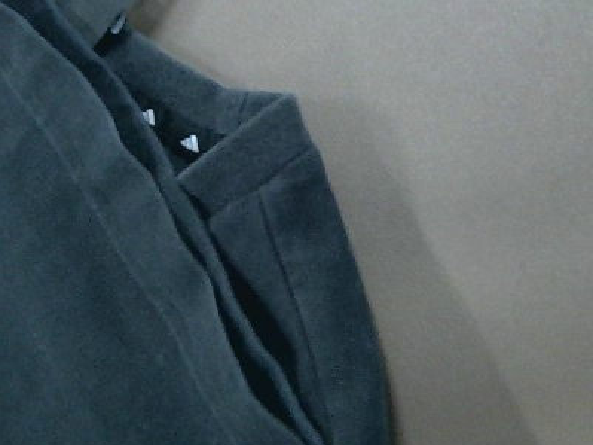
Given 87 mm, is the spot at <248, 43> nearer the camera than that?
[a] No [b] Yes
a
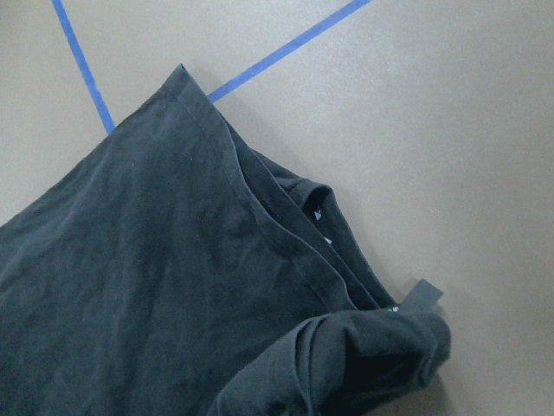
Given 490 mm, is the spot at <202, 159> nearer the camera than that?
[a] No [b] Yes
b
